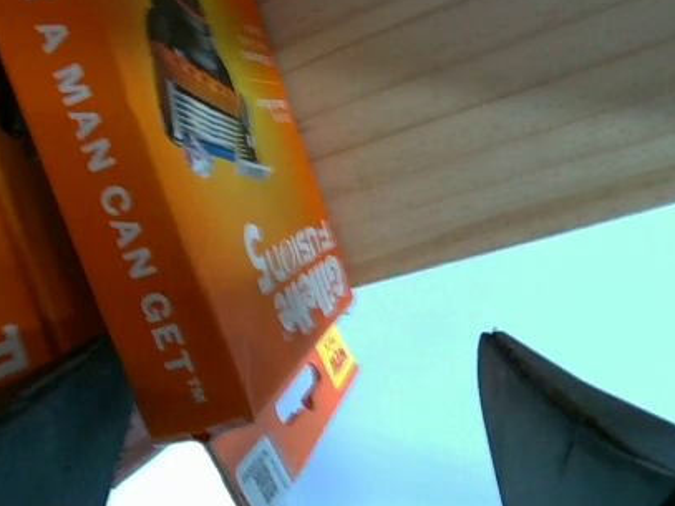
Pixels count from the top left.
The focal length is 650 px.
Prompt: More than 2 inches between the camera and the point at (621, 440)?
Response: Yes

Prompt: More than 10 inches between the camera and the point at (378, 123)?
Response: No

Prompt: More than 40 inches between the camera and the point at (629, 379)?
Response: No

Prompt: More than 9 inches between the camera and the point at (188, 340)?
Response: No

Prompt: More than 8 inches between the camera and the point at (511, 397)?
Response: No

